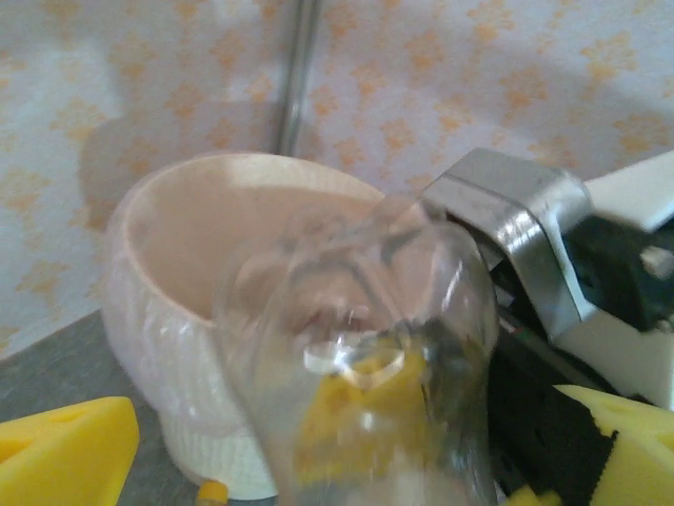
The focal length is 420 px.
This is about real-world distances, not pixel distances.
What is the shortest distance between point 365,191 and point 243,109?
310 millimetres

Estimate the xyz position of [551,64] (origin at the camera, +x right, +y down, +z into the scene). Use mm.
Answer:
(263, -226, 491)

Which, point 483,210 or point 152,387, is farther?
point 152,387

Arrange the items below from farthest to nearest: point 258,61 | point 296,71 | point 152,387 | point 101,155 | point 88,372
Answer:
point 296,71
point 258,61
point 88,372
point 101,155
point 152,387

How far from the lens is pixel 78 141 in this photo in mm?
460

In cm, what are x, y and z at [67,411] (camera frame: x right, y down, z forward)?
(-5.3, 3.2, 8.3)

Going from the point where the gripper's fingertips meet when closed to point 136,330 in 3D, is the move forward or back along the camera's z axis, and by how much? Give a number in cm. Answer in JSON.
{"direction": "forward", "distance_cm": 18.9}

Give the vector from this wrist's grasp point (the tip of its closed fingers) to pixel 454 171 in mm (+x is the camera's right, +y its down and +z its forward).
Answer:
(33, -58, 22)

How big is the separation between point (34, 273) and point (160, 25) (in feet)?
1.082

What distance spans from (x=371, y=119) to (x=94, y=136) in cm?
38.9

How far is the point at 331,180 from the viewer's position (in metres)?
0.463

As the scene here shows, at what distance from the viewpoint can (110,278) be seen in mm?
298

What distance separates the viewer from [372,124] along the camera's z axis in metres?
0.656

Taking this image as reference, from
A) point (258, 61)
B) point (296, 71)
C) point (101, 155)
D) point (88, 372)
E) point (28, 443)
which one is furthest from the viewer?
point (296, 71)

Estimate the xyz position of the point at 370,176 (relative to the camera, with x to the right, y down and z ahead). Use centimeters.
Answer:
(6.4, -13.0, 69.7)

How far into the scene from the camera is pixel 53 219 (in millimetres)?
482

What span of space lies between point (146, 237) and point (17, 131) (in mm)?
199

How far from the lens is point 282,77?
0.679 meters

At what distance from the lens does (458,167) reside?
11.5 centimetres

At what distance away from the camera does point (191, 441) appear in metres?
0.398

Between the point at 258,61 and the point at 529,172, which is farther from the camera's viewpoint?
the point at 258,61

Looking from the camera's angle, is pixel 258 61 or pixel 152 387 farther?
pixel 258 61

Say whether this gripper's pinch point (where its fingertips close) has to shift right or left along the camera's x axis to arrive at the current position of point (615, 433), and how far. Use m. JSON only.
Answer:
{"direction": "right", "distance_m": 0.047}

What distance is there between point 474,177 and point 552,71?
0.490 metres

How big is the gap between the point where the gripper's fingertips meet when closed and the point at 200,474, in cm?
41.8

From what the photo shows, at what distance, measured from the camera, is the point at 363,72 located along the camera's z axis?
62.6 centimetres

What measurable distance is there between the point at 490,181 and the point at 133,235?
28.5cm
